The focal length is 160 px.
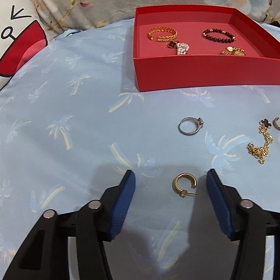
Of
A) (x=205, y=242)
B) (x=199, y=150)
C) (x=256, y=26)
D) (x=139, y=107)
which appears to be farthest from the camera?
(x=256, y=26)

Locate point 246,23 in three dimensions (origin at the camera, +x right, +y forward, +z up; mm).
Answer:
(220, 234, 256)

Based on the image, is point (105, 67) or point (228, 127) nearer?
point (228, 127)

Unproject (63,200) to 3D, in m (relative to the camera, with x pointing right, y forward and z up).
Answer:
(-0.069, 0.127, -0.053)

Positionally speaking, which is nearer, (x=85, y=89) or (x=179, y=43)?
(x=85, y=89)

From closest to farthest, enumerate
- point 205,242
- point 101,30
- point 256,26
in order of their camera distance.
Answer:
point 205,242 < point 256,26 < point 101,30

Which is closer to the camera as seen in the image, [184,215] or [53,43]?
[184,215]

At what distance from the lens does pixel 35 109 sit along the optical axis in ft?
0.695

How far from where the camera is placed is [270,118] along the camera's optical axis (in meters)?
0.144

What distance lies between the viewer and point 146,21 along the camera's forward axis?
0.305m

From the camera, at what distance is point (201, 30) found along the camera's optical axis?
275mm

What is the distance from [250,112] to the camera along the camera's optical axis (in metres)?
0.154

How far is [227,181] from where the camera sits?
0.382 ft

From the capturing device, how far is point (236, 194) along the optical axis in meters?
0.078

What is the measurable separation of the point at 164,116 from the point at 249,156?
0.094 m

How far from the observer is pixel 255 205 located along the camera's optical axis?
6.3 cm

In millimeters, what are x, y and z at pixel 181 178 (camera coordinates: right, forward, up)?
(33, 126, -31)

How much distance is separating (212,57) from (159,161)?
124mm

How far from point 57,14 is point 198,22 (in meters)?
0.439

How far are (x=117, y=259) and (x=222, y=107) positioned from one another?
17.9 centimetres

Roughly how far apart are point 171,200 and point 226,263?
0.066 meters

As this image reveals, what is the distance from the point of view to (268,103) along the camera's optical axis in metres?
0.158

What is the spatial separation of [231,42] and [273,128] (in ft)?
0.705
